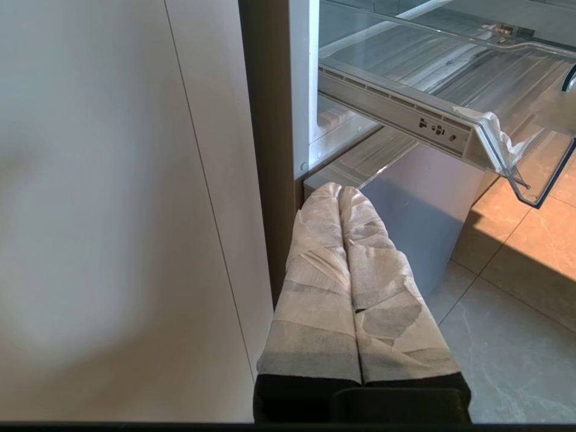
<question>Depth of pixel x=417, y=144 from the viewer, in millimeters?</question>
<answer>528mm.</answer>
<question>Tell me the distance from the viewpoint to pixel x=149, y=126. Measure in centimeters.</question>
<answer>29.9cm.</answer>
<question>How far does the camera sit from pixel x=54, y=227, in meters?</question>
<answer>0.294m.</answer>
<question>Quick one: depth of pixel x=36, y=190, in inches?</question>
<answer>10.7in.</answer>
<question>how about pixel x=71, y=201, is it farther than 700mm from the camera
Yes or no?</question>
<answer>No.</answer>
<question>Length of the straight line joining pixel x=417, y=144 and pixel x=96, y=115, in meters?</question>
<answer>0.403m.</answer>
